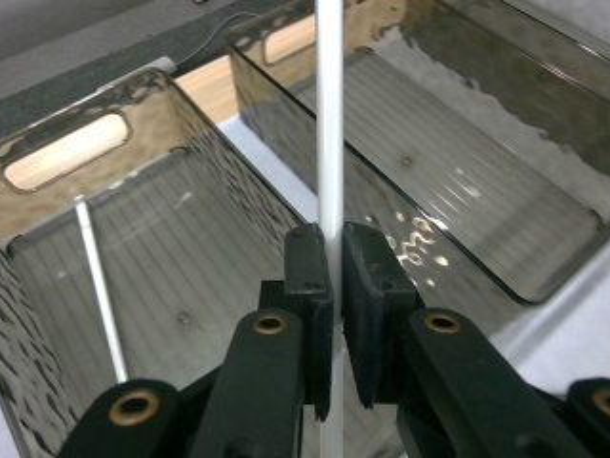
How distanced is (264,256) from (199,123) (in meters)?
0.097

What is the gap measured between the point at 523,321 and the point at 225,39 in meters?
0.274

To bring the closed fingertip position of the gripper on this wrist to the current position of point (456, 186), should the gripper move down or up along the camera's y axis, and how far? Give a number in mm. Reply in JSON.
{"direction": "up", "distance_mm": 40}

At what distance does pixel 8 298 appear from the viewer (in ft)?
0.776

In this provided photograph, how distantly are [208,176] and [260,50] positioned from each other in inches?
4.19

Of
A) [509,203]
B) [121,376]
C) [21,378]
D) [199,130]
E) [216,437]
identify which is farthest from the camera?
[509,203]

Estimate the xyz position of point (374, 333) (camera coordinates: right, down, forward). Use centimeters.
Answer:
(1.2, 1.8, 7.2)

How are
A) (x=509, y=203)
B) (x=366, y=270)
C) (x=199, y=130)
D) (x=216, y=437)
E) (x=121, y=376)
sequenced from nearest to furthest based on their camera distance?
1. (x=216, y=437)
2. (x=366, y=270)
3. (x=121, y=376)
4. (x=199, y=130)
5. (x=509, y=203)

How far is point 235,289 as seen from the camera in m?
0.270

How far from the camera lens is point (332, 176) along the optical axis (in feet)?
0.295

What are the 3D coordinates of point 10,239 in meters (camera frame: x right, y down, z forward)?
(-0.208, 0.007, 0.285)

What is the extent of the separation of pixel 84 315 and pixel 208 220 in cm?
10.1

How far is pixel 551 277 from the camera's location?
27.7 cm

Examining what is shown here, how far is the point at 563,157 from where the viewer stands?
0.299 metres

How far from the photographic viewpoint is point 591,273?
11.02 inches

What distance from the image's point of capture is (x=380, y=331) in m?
0.072

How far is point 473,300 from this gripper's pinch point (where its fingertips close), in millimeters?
136

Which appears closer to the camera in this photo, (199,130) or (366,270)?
(366,270)

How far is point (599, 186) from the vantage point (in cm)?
28.9

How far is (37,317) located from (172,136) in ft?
0.515

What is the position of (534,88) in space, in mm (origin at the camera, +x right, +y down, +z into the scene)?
(159, -97, 289)

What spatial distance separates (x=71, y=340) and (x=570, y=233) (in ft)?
1.122

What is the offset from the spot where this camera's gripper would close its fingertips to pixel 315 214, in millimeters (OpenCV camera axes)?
(0, -18, 189)

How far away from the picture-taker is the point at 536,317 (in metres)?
0.264

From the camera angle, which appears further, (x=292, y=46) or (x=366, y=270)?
(x=292, y=46)

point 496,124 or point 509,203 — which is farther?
point 496,124

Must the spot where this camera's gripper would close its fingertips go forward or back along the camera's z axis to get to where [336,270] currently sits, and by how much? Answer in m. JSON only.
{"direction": "back", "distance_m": 0.022}
